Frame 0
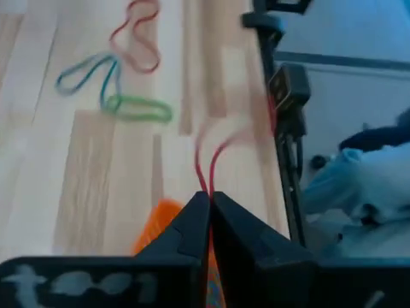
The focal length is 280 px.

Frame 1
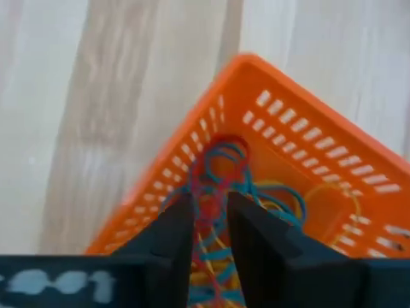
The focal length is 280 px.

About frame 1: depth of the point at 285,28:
18.0 centimeters.
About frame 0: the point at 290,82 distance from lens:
30.3 centimeters.
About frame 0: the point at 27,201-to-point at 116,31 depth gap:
10.7 centimeters.
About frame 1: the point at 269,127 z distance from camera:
15.1 centimeters.
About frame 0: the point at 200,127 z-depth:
32.4 centimeters.
